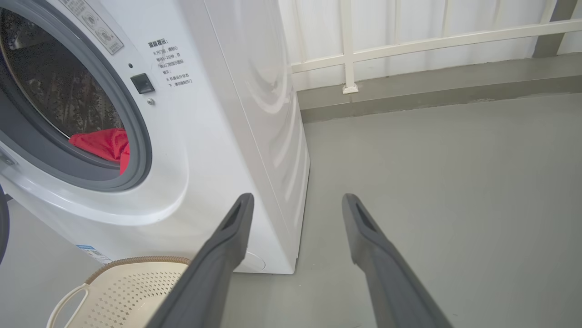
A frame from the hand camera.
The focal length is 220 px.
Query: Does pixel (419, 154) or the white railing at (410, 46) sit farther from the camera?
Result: white railing at (410, 46)
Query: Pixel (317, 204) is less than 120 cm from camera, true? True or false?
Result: True.
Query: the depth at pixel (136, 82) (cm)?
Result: 25
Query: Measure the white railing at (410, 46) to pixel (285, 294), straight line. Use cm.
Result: 97
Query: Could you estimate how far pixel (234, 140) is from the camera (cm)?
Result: 27
